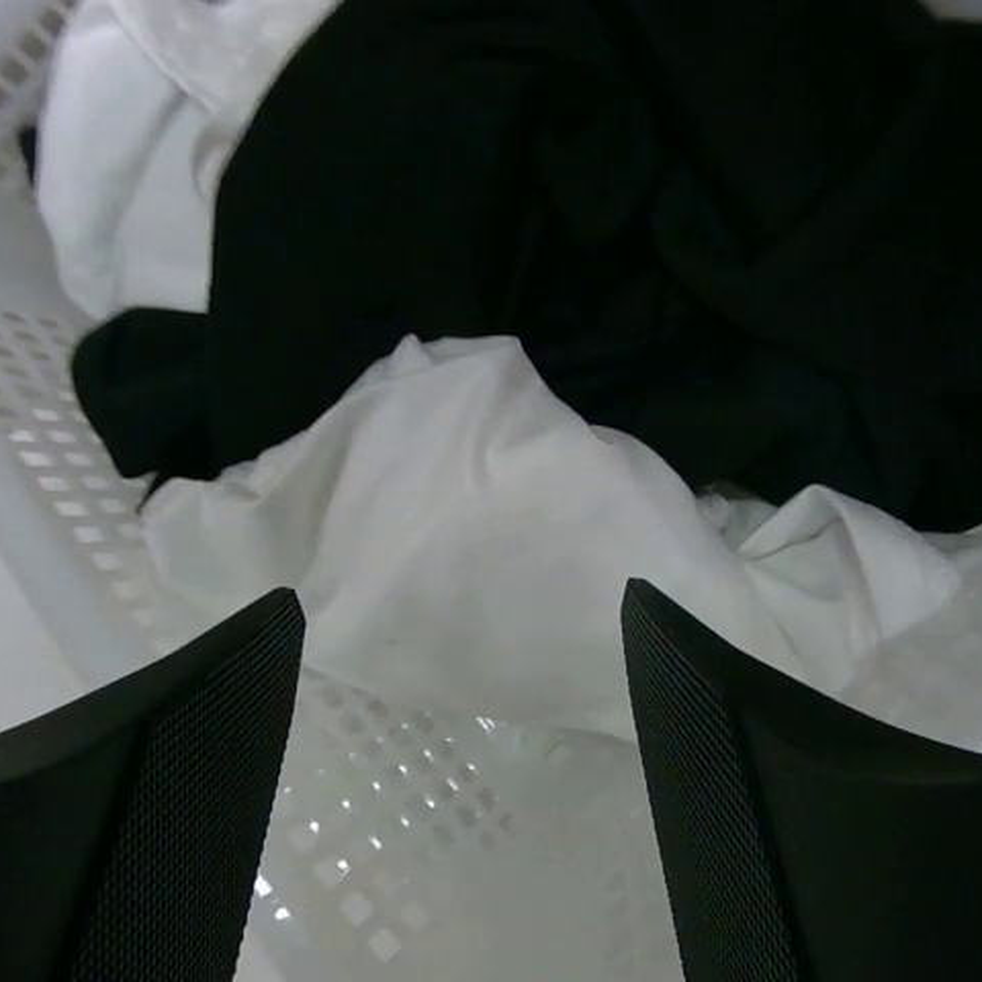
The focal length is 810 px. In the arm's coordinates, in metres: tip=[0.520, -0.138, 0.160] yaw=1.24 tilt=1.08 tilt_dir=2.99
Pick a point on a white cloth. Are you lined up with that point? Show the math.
White cloth: pixel (457, 530)
Spot straight below the gripper: (525, 611)
Gap right in the picture ~ -0.012 m
Gap up in the picture ~ 0.018 m
Picture right, in the arm's axes = (cos(yaw), sin(yaw)) = (cos(1.24), sin(1.24)) = (0.325, 0.946)
Picture up, in the arm's axes = (-sin(yaw), cos(yaw)) = (-0.946, 0.325)
Move = gap right * picture right + gap up * picture up = -0.012 * (0.325, 0.946) + 0.018 * (-0.946, 0.325) = (-0.021, -0.006) m
Target = tip + move = (0.520, -0.138) + (-0.021, -0.006) = (0.499, -0.144) m
Distance to move = sqrt((-0.021)**2 + (-0.006)**2) = 0.022 m
Lined up (within 0.02 m)? 0.022 >= 0.02, so no
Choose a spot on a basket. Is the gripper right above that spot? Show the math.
Basket: pixel (444, 847)
Spot straight below the gripper: (525, 611)
Gap right in the picture ~ -0.035 m
Gap up in the picture ~ -0.064 m
Picture right, in the arm's axes = (cos(yaw), sin(yaw)) = (cos(1.24), sin(1.24)) = (0.325, 0.946)
Picture up, in the arm's axes = (-sin(yaw), cos(yaw)) = (-0.946, 0.325)
Move = gap right * picture right + gap up * picture up = -0.035 * (0.325, 0.946) + (-0.064) * (-0.946, 0.325) = (0.049, -0.054) m
Target = tip + move = (0.520, -0.138) + (0.049, -0.054) = (0.569, -0.192) m
Distance to move = sqrt(0.049**2 + (-0.054)**2) = 0.073 m
Lined up (within 0.02 m)? 0.073 >= 0.02, so no
